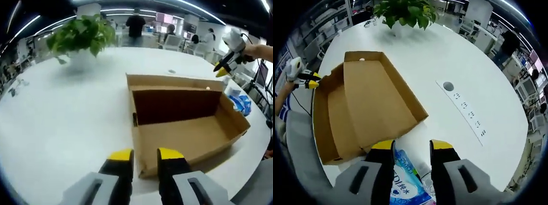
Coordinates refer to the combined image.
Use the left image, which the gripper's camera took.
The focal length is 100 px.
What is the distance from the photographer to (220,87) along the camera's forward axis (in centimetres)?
25.5

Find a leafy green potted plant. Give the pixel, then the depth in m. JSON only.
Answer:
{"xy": [83, 34], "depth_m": 0.308}

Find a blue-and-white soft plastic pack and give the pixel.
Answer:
(239, 103)

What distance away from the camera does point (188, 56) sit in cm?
88.7

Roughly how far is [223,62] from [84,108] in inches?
20.09

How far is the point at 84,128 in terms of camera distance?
0.232m

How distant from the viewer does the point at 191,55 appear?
0.972 metres

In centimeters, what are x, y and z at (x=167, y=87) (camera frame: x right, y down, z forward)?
(11.2, -5.7, 36.2)

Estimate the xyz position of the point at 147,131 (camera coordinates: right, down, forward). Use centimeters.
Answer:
(2.5, 6.9, 23.5)

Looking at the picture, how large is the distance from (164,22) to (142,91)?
343.3 cm

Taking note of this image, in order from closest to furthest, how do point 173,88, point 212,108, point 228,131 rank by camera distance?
point 228,131, point 212,108, point 173,88

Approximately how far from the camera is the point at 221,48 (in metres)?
3.066

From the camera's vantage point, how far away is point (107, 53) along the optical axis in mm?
733

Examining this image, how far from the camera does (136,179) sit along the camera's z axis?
15.4 cm

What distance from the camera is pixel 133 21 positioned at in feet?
6.444

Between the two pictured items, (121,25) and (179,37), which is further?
(121,25)

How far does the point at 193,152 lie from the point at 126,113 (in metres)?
0.200

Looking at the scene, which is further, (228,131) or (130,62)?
(130,62)

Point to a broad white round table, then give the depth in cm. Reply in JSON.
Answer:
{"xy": [60, 124], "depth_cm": 22.9}

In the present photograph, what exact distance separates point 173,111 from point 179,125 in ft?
0.145

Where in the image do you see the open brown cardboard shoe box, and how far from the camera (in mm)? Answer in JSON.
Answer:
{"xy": [180, 128], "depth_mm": 243}
